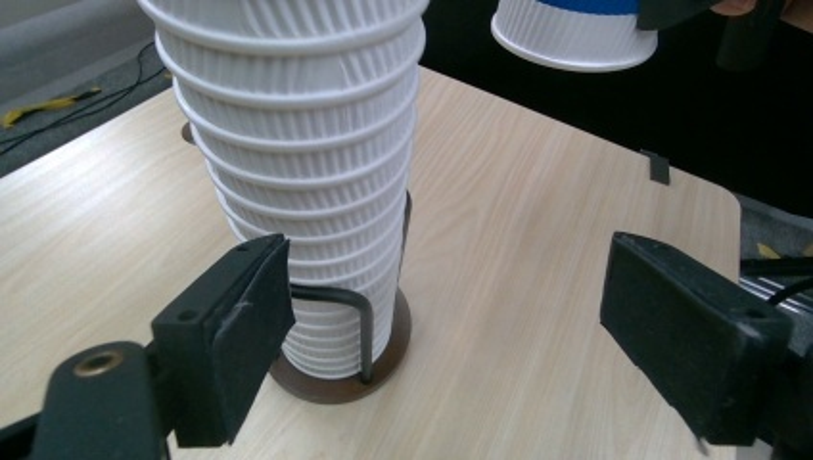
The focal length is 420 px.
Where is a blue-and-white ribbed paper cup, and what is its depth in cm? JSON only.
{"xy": [578, 35], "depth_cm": 17.8}
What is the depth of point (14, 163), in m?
1.197
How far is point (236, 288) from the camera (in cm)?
7.2
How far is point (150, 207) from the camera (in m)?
0.354
